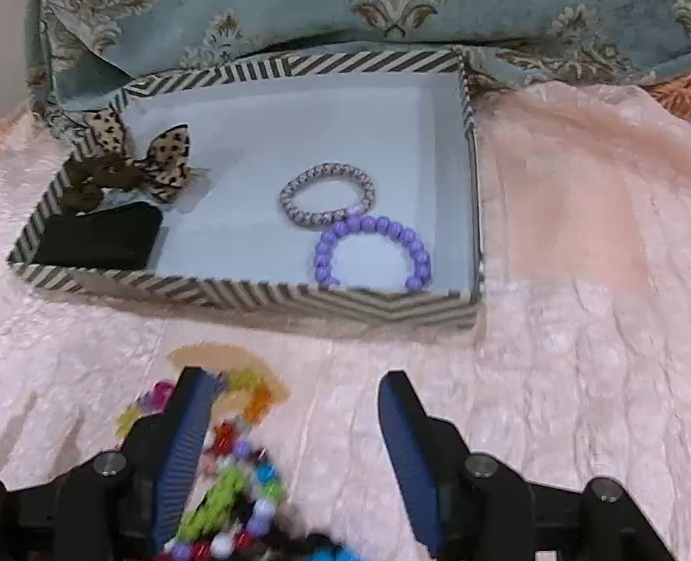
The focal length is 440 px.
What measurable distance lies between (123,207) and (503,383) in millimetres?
269

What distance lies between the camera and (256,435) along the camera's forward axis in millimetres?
202

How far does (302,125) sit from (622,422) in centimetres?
30.5

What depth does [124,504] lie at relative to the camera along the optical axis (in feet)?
0.211

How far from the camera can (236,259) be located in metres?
0.271

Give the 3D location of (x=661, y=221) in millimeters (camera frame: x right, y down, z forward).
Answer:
(220, -38, 243)

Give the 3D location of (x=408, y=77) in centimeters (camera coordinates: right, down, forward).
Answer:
(5.6, -16.9, 33.7)

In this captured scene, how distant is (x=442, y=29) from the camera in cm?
33.0

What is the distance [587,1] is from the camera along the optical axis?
11.21 inches

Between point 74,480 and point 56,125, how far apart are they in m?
0.516

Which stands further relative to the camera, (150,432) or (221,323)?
(221,323)

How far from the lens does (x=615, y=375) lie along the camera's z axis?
0.626 ft

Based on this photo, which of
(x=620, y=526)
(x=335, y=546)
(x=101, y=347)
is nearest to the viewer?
(x=620, y=526)

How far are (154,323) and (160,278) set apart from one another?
4.0 cm

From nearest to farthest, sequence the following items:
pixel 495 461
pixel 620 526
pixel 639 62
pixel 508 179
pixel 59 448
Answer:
pixel 620 526 → pixel 495 461 → pixel 59 448 → pixel 508 179 → pixel 639 62

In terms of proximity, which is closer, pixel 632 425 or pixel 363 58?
pixel 632 425

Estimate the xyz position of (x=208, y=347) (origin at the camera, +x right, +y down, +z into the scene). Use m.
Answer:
(-0.076, 0.039, 0.237)

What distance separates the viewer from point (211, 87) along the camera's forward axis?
37.1cm

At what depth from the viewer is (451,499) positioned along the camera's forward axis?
0.074 metres

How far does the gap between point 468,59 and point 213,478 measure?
0.355m

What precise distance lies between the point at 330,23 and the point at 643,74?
0.941 ft

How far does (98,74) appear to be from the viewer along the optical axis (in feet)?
1.368

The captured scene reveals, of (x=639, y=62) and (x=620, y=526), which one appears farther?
(x=639, y=62)
